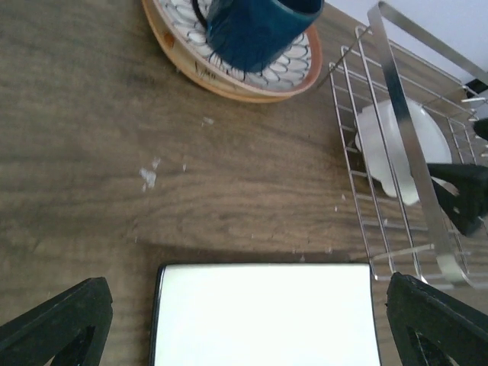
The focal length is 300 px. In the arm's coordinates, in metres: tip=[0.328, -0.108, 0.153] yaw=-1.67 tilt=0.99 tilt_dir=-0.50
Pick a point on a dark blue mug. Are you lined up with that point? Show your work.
Dark blue mug: at (249, 32)
Going straight down, the gripper lands at: (152, 310)
Error right in the picture ≈ 0.043 m
Error up in the picture ≈ 0.227 m
Picture right, in the arm's axes = (cos(yaw), sin(yaw)) = (cos(-1.67), sin(-1.67)) = (-0.099, -0.995)
Picture up, in the arm's axes = (-sin(yaw), cos(yaw)) = (0.995, -0.099)
Move = error right · picture right + error up · picture up = 0.043 · (-0.099, -0.995) + 0.227 · (0.995, -0.099) = (0.222, -0.065) m
New position = tip + move = (0.328, -0.108) + (0.222, -0.065) = (0.550, -0.173) m
Distance to move = √(0.222² + (-0.065)²) = 0.231 m
Lined up (within 0.02 m)? 0.231 ≥ 0.02, so no
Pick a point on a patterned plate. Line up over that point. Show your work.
Patterned plate: at (292, 74)
Going straight down, the gripper lands at: (152, 310)
Error right in the picture ≈ 0.119 m
Error up in the picture ≈ 0.247 m
Picture right, in the arm's axes = (cos(yaw), sin(yaw)) = (cos(-1.67), sin(-1.67)) = (-0.099, -0.995)
Picture up, in the arm's axes = (-sin(yaw), cos(yaw)) = (0.995, -0.099)
Move = error right · picture right + error up · picture up = 0.119 · (-0.099, -0.995) + 0.247 · (0.995, -0.099) = (0.234, -0.143) m
New position = tip + move = (0.328, -0.108) + (0.234, -0.143) = (0.562, -0.251) m
Distance to move = √(0.234² + (-0.143)²) = 0.274 m
Lined up before moving (within 0.02 m)? 0.274 ≥ 0.02, so no
